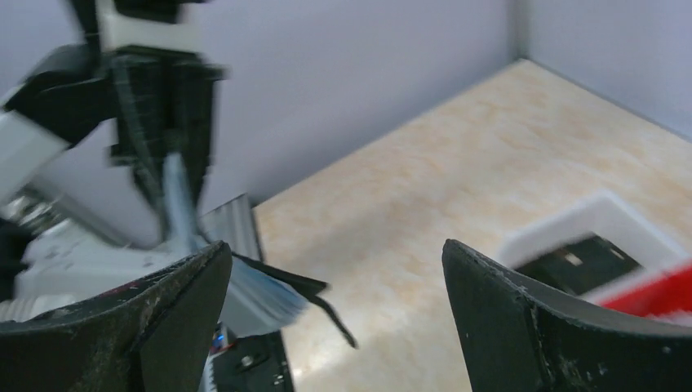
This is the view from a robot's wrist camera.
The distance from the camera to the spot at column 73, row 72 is 28.1 cm.
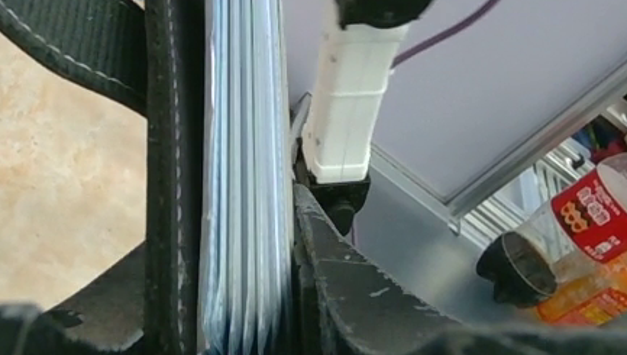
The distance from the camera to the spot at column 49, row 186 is 57.6 cm.
